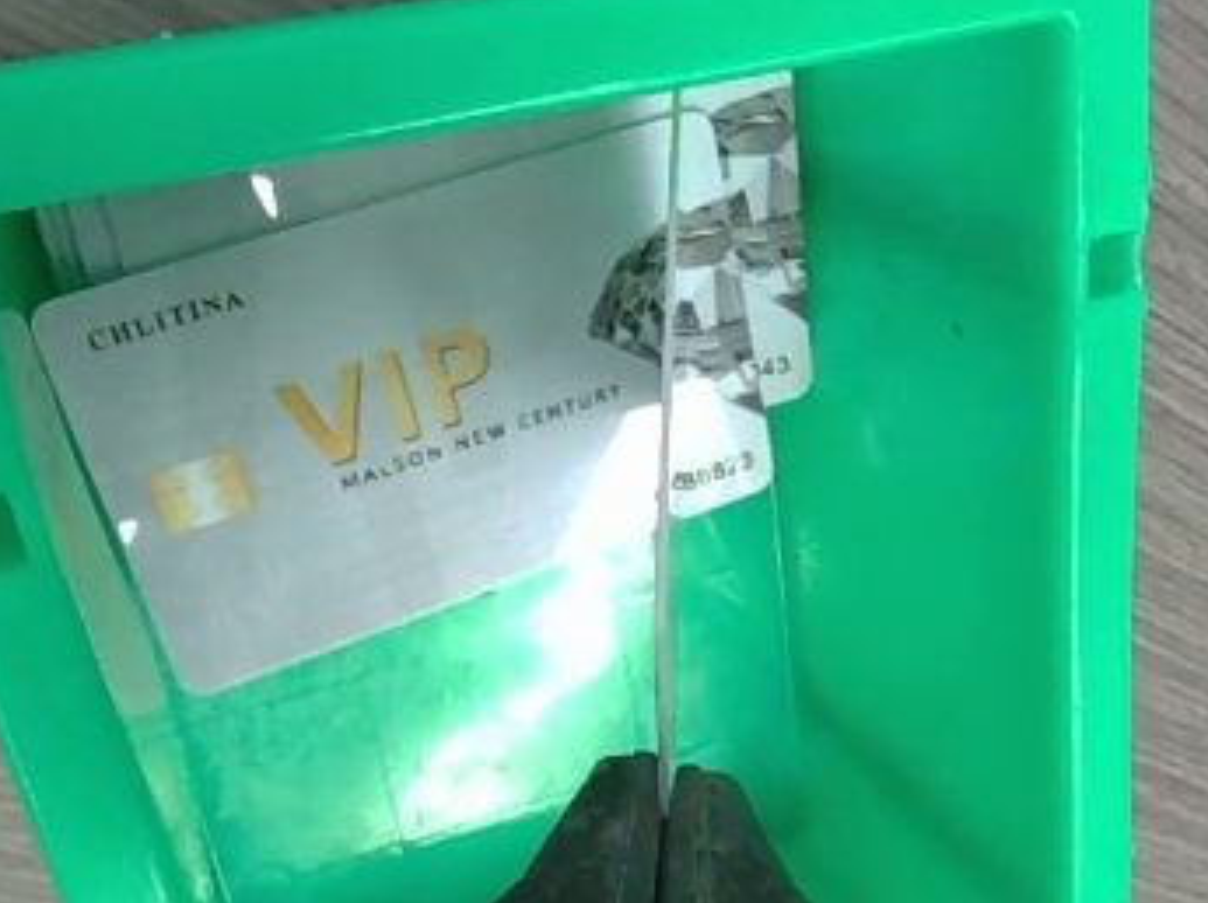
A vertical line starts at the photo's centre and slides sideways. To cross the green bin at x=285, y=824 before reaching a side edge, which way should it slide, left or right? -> Left.
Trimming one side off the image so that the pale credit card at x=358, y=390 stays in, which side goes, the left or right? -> Right.
